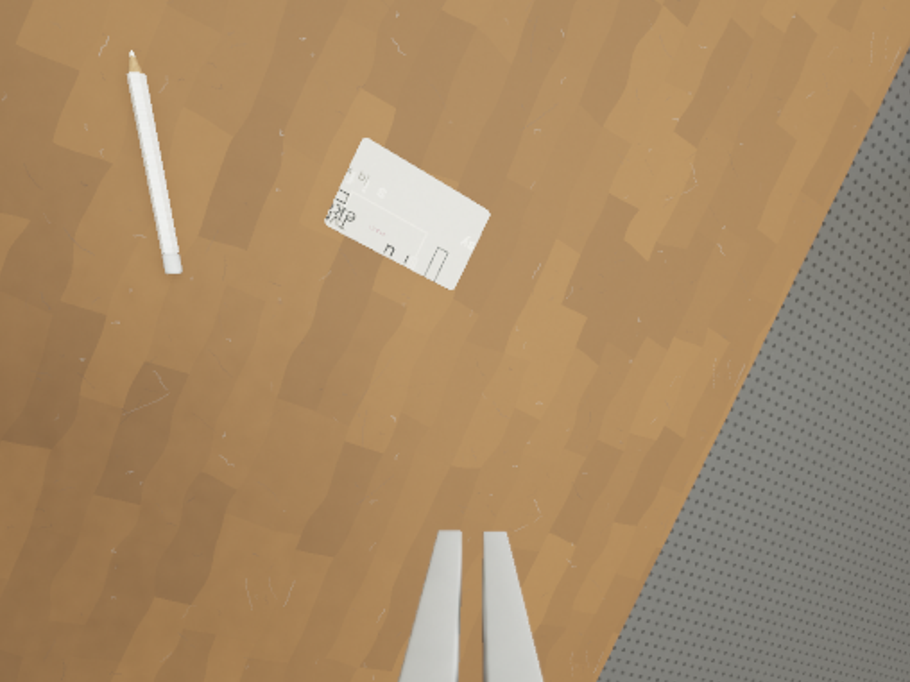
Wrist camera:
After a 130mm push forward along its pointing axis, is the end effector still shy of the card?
Yes
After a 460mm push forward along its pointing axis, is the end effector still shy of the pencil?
No
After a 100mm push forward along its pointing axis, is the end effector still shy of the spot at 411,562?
Yes
